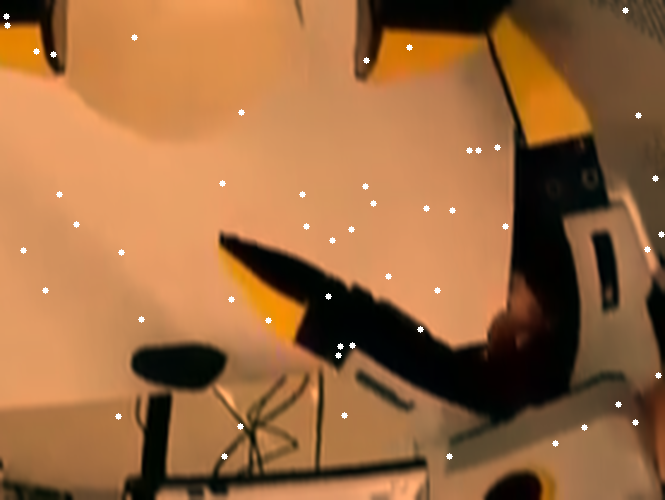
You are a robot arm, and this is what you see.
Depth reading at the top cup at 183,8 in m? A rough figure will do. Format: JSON {"answer_m": 0.12}
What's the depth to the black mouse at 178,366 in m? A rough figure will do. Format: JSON {"answer_m": 0.52}
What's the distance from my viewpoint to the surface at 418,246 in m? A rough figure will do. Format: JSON {"answer_m": 0.41}
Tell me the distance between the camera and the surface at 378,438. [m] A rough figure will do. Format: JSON {"answer_m": 3.01}
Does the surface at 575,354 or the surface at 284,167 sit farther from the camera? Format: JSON {"answer": "surface at 284,167"}
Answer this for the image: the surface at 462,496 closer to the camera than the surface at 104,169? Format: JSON {"answer": true}
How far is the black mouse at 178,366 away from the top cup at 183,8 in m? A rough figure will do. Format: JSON {"answer_m": 0.45}
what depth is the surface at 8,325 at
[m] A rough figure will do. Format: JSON {"answer_m": 0.46}
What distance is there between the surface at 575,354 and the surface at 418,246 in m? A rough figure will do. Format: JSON {"answer_m": 0.25}
